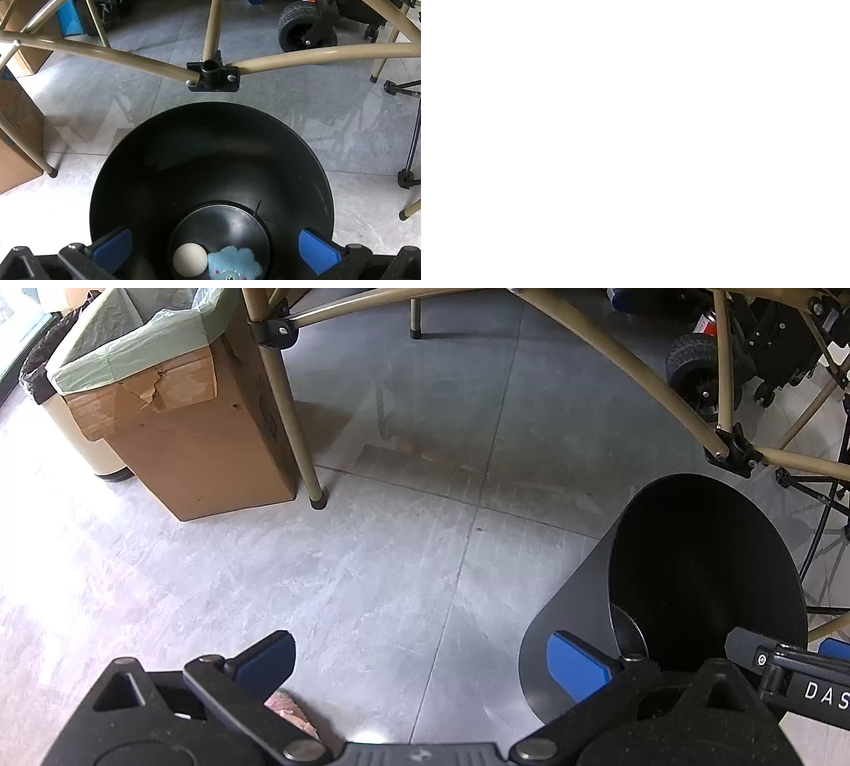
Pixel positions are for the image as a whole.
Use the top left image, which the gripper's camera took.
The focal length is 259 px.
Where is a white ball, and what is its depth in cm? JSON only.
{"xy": [191, 259], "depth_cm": 42.5}
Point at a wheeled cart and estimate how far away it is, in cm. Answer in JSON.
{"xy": [306, 23], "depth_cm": 57.2}
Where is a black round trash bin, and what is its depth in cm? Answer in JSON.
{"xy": [212, 162], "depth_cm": 34.2}
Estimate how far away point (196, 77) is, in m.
0.23
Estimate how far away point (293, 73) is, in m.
0.67
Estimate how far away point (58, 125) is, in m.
0.62
